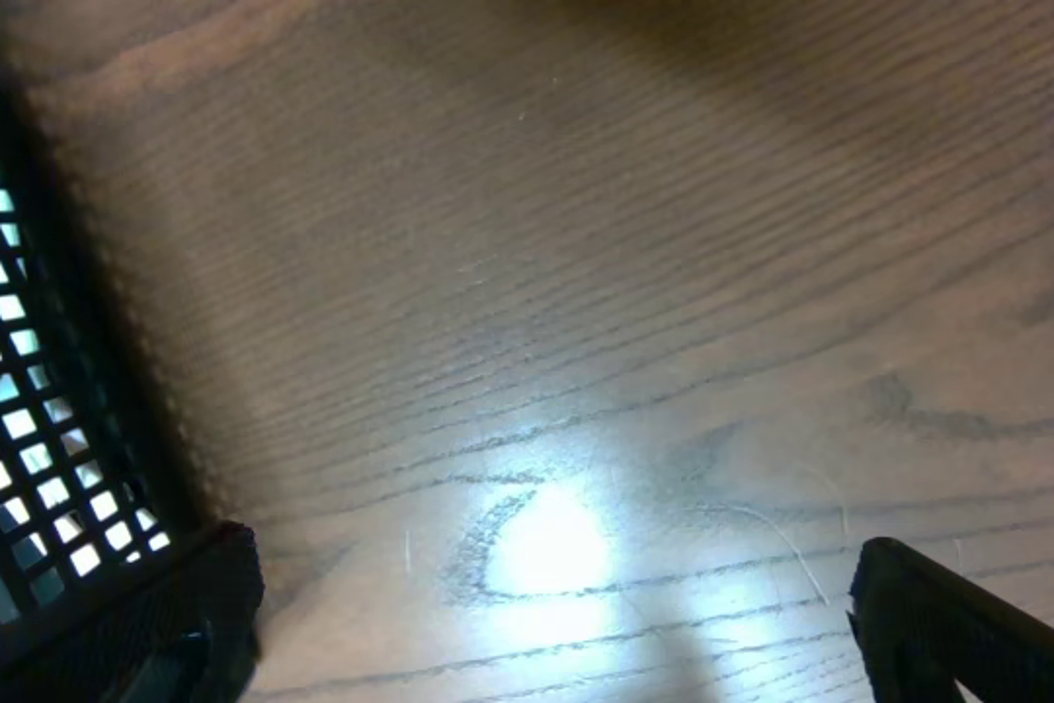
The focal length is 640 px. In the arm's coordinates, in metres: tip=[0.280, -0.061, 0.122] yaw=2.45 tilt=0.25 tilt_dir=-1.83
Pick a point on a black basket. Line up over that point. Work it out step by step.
Black basket: at (63, 506)
Where the gripper would land: (593, 372)
Offset right in the picture ≈ -0.169 m
Offset up in the picture ≈ -0.039 m
Picture right, in the arm's axes = (cos(yaw), sin(yaw)) = (cos(2.45), sin(2.45)) = (-0.770, 0.638)
Picture up, in the arm's axes = (-sin(yaw), cos(yaw)) = (-0.638, -0.770)
Move = offset right × picture right + offset up × picture up = -0.169 × (-0.770, 0.638) + (-0.039) × (-0.638, -0.770) = (0.155, -0.078) m
Target = tip + move = (0.280, -0.061) + (0.155, -0.078) = (0.435, -0.139) m
Distance to move = √(0.155² + (-0.078)²) = 0.174 m
Lined up to begin with (within 0.02 m)? 0.174 ≥ 0.02, so no
